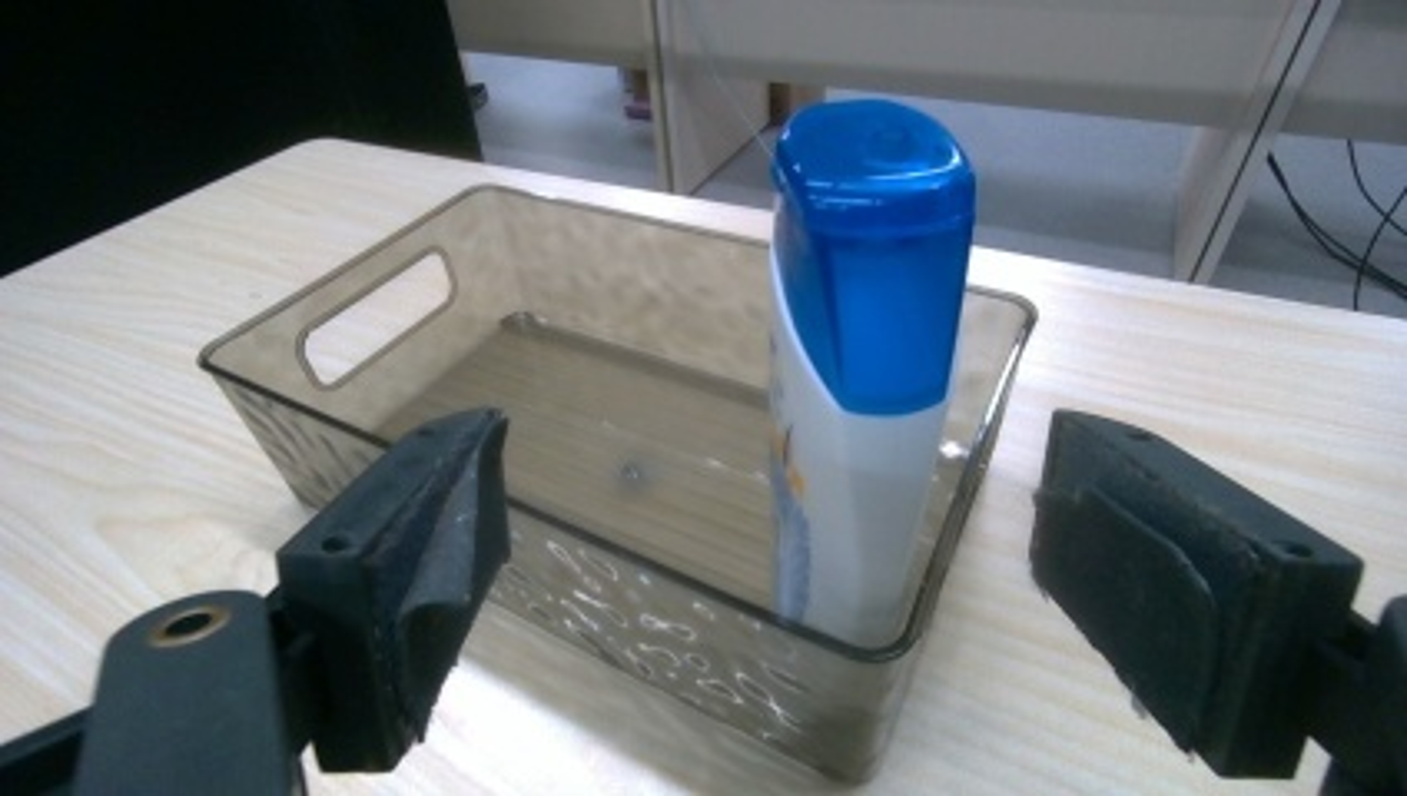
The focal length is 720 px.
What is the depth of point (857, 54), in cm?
146.1
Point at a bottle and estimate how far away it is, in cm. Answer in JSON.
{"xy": [871, 174], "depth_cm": 11.8}
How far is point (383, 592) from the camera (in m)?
0.066
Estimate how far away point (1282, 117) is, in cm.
123.1
